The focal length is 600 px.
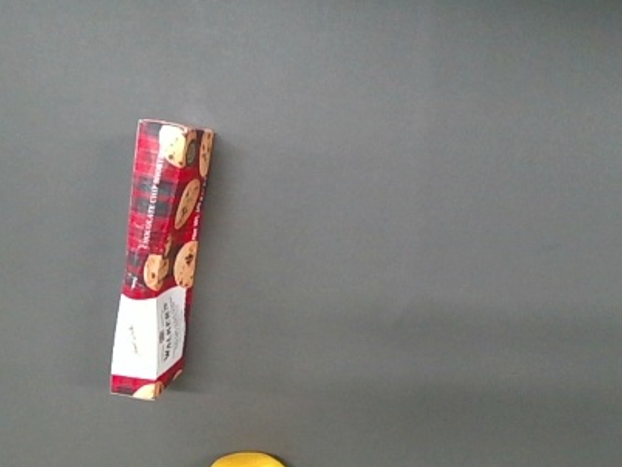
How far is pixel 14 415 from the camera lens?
57.6cm

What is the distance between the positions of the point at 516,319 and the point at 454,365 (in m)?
0.075

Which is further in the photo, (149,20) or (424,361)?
(424,361)

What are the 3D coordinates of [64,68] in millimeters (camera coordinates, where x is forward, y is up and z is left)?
(541, 143, 217)

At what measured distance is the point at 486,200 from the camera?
1.839 ft

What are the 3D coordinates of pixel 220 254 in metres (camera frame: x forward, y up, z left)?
(0.564, -0.020, 0.085)

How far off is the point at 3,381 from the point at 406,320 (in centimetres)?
39.5

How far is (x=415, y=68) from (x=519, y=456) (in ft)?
1.293

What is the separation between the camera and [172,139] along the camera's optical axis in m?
0.470

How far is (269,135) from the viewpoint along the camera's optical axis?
0.551 metres

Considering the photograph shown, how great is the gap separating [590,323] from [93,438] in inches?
19.72

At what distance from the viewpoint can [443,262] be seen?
56.7cm

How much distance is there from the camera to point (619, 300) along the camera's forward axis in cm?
57.3

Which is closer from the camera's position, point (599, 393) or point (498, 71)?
point (498, 71)

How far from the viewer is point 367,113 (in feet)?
1.805

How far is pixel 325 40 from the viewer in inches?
21.37

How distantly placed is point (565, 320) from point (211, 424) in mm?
362

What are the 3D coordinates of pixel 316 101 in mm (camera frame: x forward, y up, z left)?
(549, 117, -5)

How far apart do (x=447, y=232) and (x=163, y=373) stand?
0.946 feet

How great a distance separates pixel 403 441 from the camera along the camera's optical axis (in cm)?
58.6
